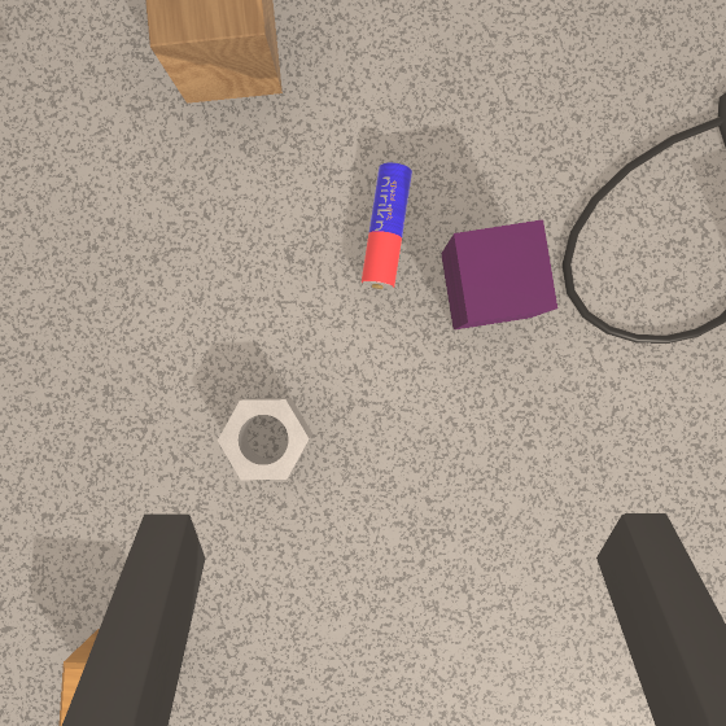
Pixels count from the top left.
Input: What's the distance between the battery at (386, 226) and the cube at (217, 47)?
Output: 0.091 m
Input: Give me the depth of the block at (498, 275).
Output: 0.202 m
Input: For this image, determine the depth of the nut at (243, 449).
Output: 0.222 m
